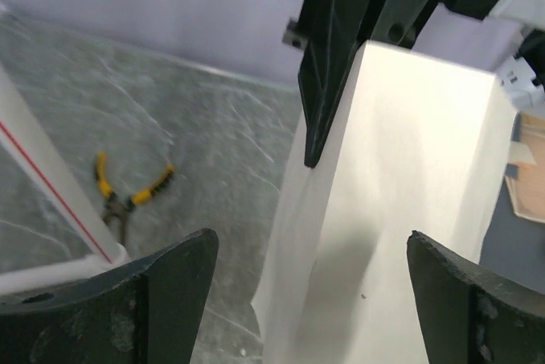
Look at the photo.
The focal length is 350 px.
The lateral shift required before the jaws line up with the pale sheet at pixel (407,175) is 4.6cm right.
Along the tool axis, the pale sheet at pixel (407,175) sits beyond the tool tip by 3.6cm.
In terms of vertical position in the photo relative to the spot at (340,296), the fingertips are further up.
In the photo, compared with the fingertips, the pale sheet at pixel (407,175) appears higher.
